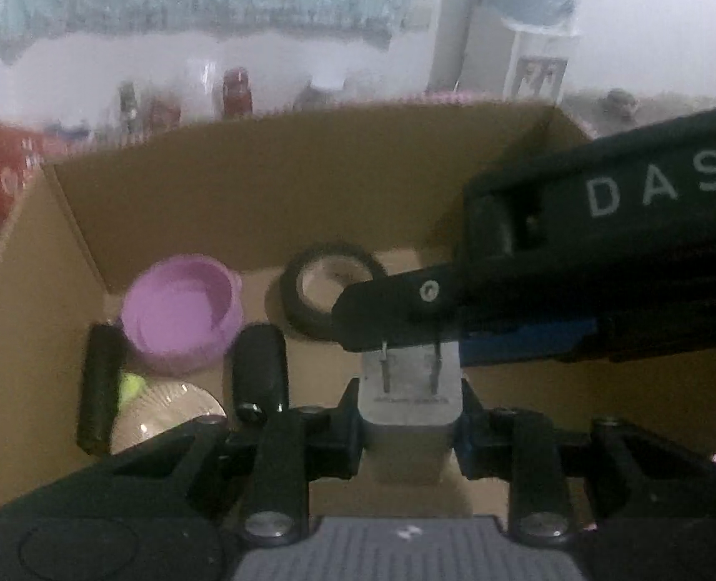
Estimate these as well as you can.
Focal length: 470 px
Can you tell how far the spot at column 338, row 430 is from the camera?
10.8 cm
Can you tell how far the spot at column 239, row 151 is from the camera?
25.4 cm
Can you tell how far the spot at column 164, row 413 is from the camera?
20.0 cm
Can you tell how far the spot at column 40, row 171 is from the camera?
21.5 cm
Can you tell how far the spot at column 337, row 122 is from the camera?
25.3 cm
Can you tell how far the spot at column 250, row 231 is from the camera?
29.8 cm
